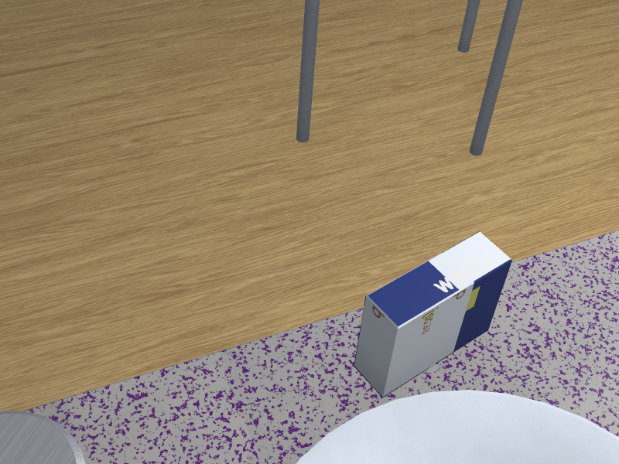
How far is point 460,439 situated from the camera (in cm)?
49.5

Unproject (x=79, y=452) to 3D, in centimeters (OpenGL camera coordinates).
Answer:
(-11.7, -11.2, -45.3)

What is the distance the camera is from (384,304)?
484mm

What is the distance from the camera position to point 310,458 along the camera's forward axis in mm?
474

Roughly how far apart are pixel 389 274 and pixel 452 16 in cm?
91.0

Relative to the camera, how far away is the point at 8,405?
1.457 metres

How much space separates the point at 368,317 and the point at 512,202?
1417 millimetres

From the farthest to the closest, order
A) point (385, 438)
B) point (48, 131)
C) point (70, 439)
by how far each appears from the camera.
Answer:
point (48, 131)
point (385, 438)
point (70, 439)

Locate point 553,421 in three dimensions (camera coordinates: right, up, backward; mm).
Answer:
(137, -106, -500)

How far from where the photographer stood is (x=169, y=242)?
1.721 m

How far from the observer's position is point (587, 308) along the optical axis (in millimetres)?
580

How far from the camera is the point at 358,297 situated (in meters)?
1.656

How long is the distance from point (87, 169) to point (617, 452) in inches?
59.57

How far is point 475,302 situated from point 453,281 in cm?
2.9

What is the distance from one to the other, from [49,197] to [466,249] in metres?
1.409

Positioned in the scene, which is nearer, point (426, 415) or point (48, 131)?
point (426, 415)

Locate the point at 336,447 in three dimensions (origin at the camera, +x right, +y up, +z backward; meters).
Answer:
(0.014, -0.116, -0.481)

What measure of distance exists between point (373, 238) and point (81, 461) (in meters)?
1.336

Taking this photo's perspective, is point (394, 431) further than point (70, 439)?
Yes

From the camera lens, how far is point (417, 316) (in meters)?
0.480

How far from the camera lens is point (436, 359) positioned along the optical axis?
538mm

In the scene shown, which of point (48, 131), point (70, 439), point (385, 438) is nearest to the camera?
point (70, 439)

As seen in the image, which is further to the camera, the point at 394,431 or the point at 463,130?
the point at 463,130
